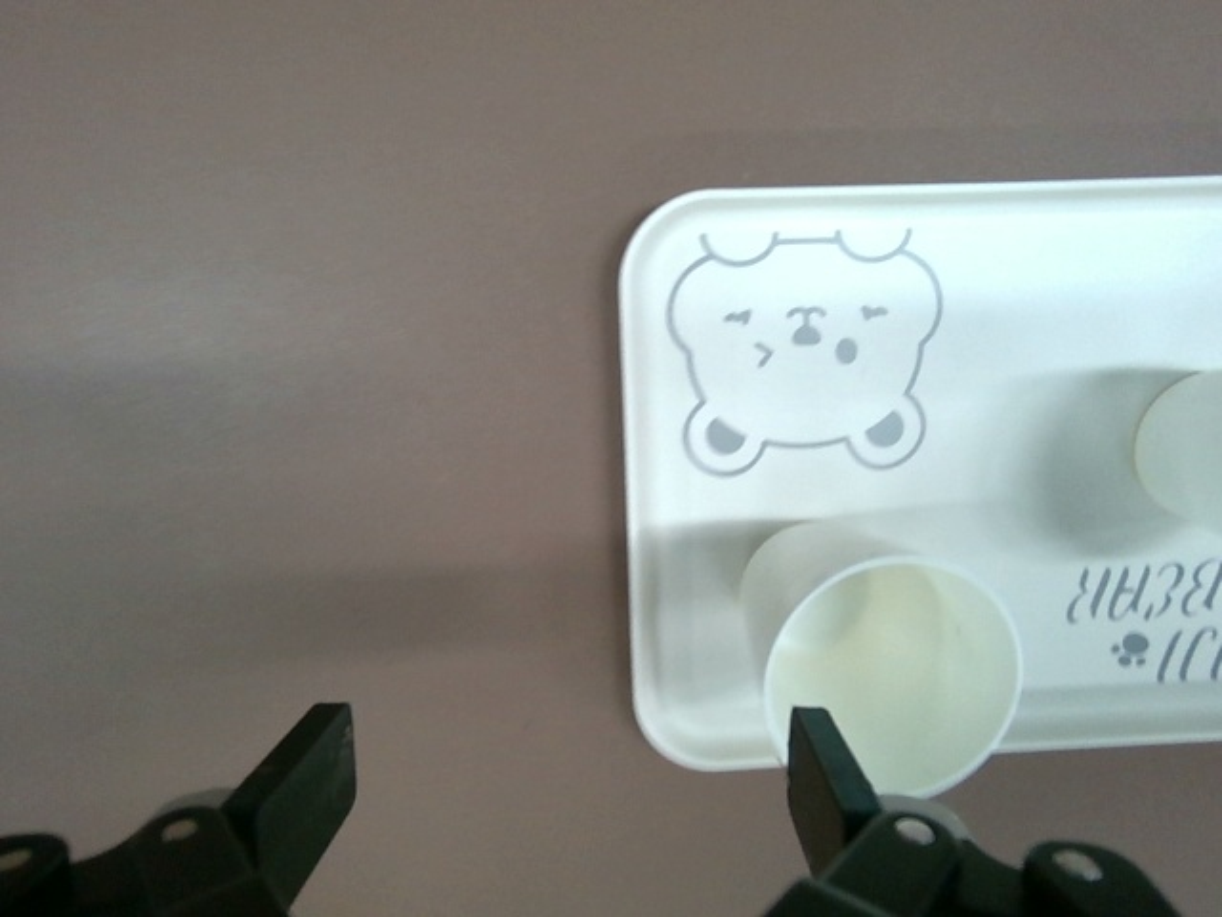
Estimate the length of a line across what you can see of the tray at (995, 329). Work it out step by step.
Physical size ≈ 20.1 cm
Edges: (627, 482), (1130, 469)
Size in the image = √((1130 - 627)² + (482 - 469)²) = 503 px
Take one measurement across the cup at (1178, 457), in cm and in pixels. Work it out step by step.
Physical size ≈ 5.1 cm
Edges: (1178, 383), (1178, 514)
Size in the image = 514 - 383 = 131 px
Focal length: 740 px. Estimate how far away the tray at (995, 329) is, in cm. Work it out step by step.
Distance from the camera = focal length × physical size / size in the image = 740 × 20.1 / 503 = 29.6 cm
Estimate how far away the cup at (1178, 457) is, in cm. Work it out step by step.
Distance from the camera = focal length × physical size / size in the image = 740 × 5.1 / 131 = 28.8 cm
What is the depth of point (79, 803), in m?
0.301
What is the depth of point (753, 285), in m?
0.273
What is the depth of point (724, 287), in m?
0.273
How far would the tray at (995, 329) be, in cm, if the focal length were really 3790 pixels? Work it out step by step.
Distance from the camera = focal length × physical size / size in the image = 3790 × 20.1 / 503 = 151.4 cm
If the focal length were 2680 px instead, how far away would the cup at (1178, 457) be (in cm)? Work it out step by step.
Distance from the camera = focal length × physical size / size in the image = 2680 × 5.1 / 131 = 104.3 cm
